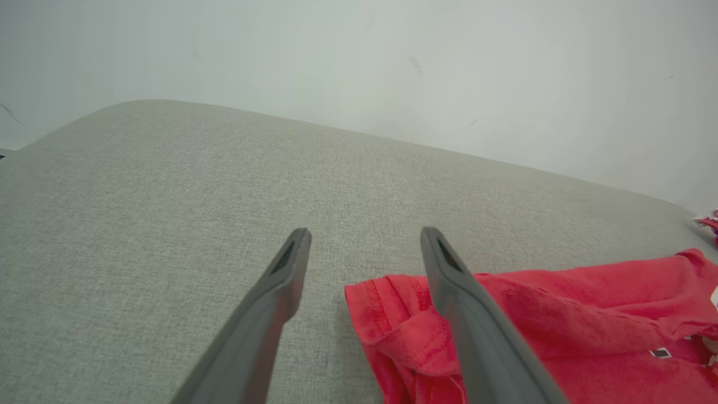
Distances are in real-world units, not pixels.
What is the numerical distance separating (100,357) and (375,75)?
0.550 metres

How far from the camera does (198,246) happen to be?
0.584 feet

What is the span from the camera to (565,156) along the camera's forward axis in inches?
26.50

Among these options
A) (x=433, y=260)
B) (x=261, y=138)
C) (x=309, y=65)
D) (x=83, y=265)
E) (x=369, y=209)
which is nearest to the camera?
(x=433, y=260)

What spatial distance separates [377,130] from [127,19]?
51.6 cm

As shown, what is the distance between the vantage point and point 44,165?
0.733 feet

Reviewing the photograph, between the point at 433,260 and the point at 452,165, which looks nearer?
the point at 433,260

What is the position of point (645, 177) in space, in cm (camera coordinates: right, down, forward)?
(78.4, -3.9, 72.0)

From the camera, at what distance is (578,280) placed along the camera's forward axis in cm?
20.1

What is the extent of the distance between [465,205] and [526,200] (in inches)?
3.41

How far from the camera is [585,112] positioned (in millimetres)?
606

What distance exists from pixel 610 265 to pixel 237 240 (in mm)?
293

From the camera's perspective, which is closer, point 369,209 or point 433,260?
point 433,260

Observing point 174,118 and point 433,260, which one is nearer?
point 433,260

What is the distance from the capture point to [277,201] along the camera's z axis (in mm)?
226

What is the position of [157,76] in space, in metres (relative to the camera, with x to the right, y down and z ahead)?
(-0.403, -0.235, 0.549)

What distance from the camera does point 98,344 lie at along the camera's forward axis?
0.128 metres

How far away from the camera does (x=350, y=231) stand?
21.3 cm

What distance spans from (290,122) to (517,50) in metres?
0.462

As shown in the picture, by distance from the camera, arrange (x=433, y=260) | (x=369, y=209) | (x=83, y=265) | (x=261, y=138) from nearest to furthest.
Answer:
(x=433, y=260) < (x=83, y=265) < (x=369, y=209) < (x=261, y=138)

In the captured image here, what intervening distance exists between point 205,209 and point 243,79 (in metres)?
0.437

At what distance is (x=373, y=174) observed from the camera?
29.0 centimetres

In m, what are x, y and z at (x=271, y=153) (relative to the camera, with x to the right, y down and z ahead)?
(-0.089, -0.040, 0.287)
